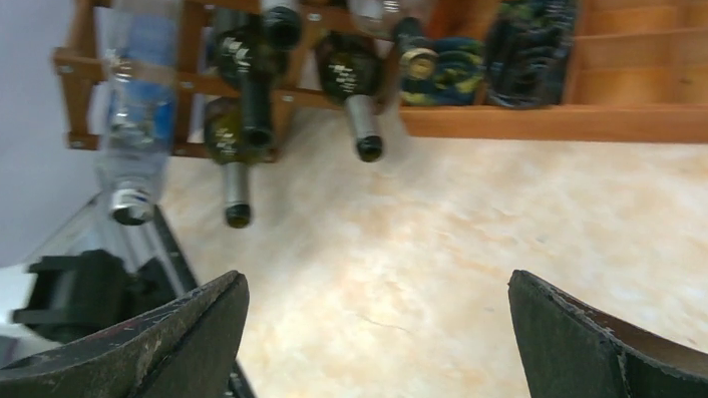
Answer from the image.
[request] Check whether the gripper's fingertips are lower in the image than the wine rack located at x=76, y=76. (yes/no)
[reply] Yes
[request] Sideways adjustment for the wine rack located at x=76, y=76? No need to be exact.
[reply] 298 mm to the left
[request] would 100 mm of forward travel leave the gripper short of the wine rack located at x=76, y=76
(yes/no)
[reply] Yes
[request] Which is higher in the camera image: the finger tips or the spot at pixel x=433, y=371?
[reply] The finger tips
